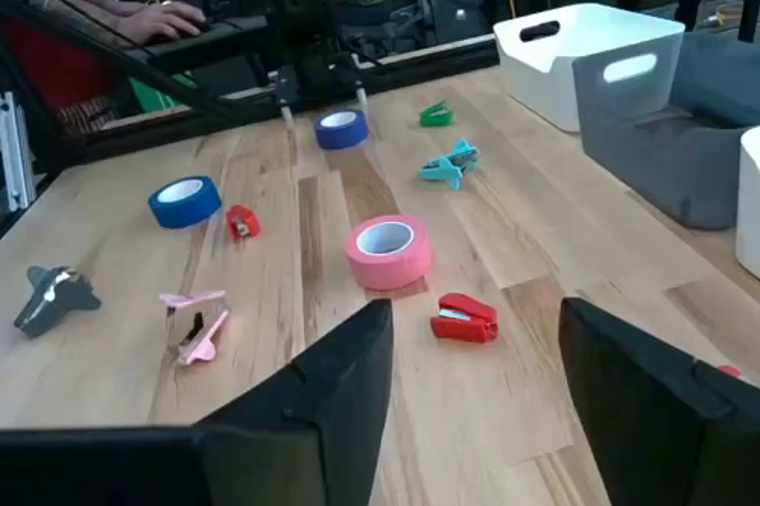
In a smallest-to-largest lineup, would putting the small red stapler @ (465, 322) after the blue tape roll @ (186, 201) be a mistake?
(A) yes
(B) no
A
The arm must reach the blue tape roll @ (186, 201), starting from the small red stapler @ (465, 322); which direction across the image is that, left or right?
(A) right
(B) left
B
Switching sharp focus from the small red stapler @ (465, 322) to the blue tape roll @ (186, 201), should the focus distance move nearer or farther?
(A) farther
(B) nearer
A
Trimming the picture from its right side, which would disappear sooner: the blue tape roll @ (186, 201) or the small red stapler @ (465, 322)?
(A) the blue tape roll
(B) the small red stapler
B
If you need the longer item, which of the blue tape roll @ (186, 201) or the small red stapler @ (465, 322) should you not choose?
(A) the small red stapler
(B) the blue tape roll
A
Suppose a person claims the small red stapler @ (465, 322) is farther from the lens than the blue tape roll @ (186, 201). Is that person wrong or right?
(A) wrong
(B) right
A
